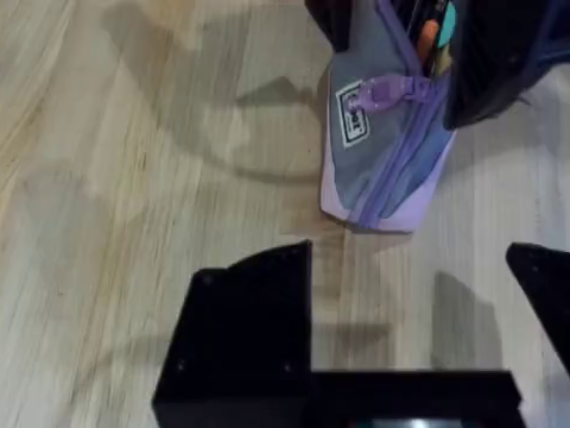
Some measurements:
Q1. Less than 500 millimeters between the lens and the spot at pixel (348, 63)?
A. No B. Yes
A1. B

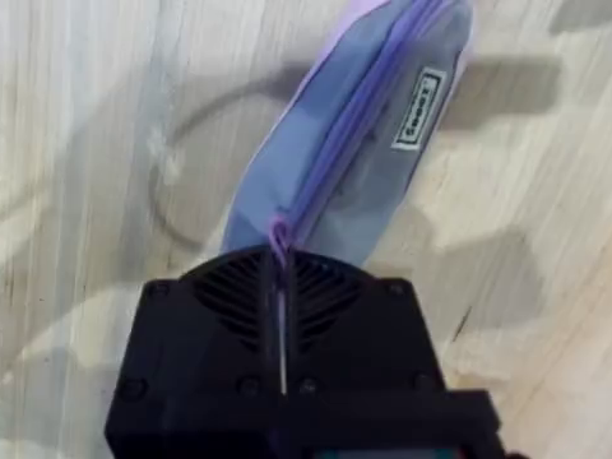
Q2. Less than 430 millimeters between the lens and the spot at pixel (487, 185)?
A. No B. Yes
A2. B

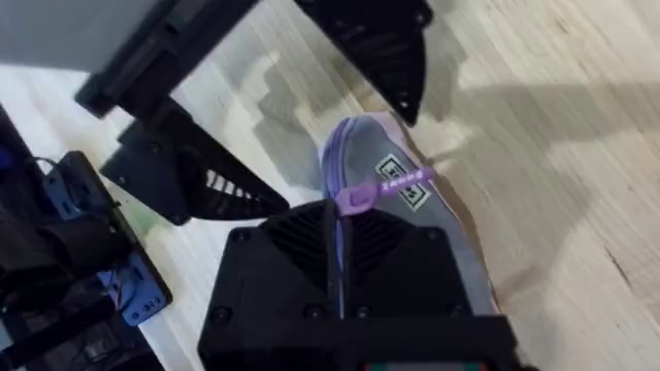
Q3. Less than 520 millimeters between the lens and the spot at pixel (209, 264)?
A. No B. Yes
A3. B

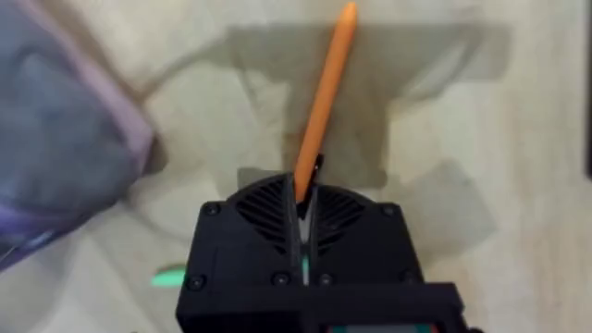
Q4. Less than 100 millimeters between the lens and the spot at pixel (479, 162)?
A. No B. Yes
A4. A

